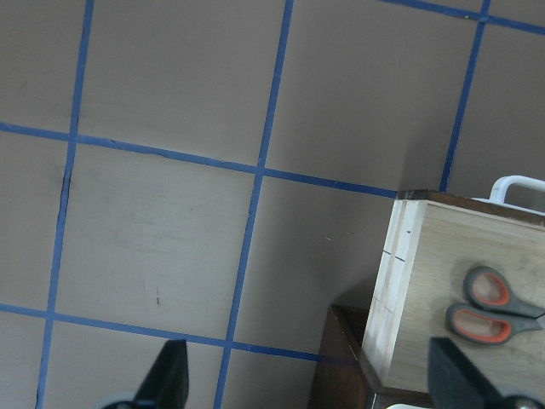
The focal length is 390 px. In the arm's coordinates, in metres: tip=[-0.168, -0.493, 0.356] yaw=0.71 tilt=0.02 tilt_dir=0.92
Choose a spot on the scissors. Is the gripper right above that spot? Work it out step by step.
Scissors: at (498, 314)
Where the gripper would land: (279, 221)
Offset right in the picture ≈ 0.222 m
Offset up in the picture ≈ -0.081 m
Picture right, in the arm's axes = (cos(yaw), sin(yaw)) = (cos(0.71), sin(0.71)) = (0.758, 0.652)
Picture up, in the arm's axes = (-sin(yaw), cos(yaw)) = (-0.652, 0.758)
Move = offset right · picture right + offset up · picture up = 0.222 · (0.758, 0.652) + (-0.081) · (-0.652, 0.758) = (0.221, 0.083) m
New position = tip + move = (-0.168, -0.493) + (0.221, 0.083) = (0.053, -0.410) m
Length of the move = √(0.221² + 0.083²) = 0.236 m
Lined up (within 0.02 m)? 0.236 ≥ 0.02, so no
